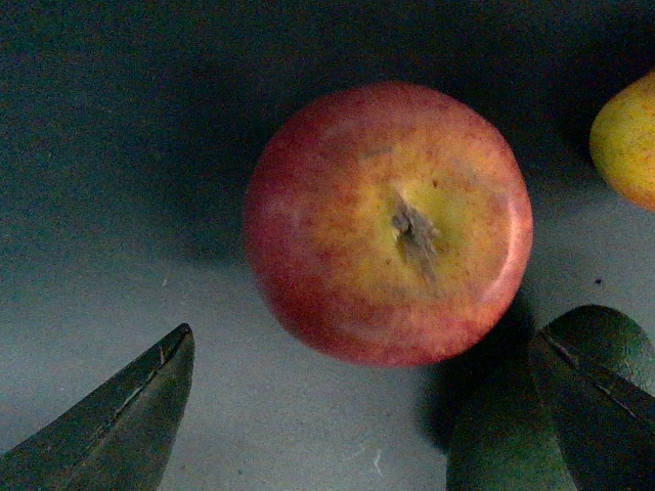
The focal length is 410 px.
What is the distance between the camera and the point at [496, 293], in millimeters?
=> 89 millimeters
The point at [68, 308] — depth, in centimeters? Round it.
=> 15 centimeters
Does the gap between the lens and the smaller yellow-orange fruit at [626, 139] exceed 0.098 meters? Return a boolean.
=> true
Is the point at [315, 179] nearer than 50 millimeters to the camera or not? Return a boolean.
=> false
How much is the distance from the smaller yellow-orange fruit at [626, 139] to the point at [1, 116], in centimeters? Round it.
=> 20 centimeters
